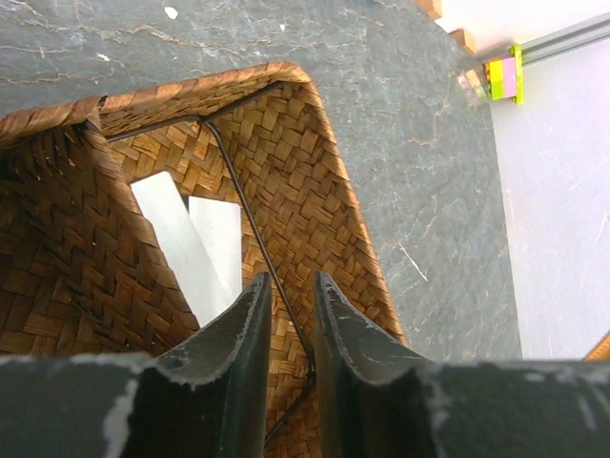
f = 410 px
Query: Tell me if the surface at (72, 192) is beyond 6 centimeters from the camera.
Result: Yes.
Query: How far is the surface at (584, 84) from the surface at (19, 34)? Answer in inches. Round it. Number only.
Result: 31
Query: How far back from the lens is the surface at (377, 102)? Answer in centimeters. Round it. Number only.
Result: 40
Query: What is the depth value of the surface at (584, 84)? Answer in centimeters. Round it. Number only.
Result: 67
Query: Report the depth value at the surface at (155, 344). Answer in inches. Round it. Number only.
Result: 6
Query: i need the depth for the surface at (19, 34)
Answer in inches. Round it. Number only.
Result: 7
